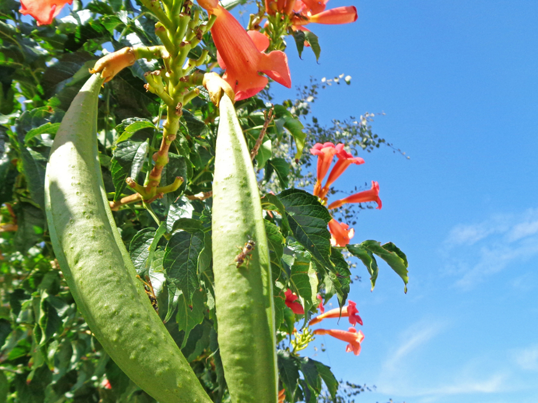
the green seed pod seen at (244, 296) to the wilted orange flower seen at (362, 197) straight line	17 inches
the green seed pod seen at (244, 296) vs the green leaf seen at (309, 224) farther	The green leaf
depth to the wilted orange flower seen at (362, 197)	25 inches
